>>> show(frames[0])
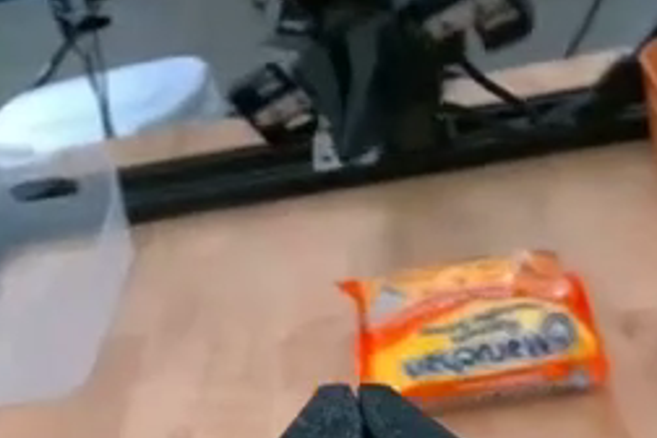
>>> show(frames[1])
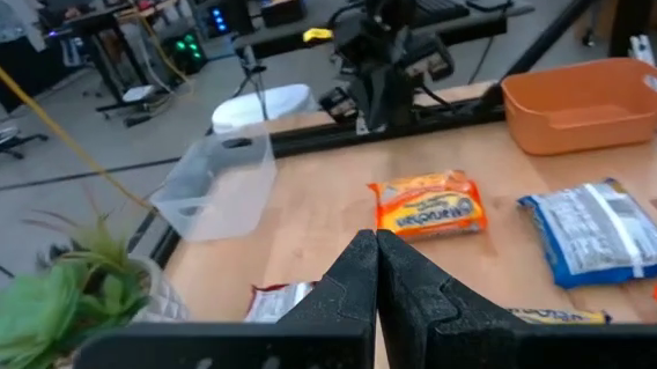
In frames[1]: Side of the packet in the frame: right.
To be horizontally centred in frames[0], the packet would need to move left.
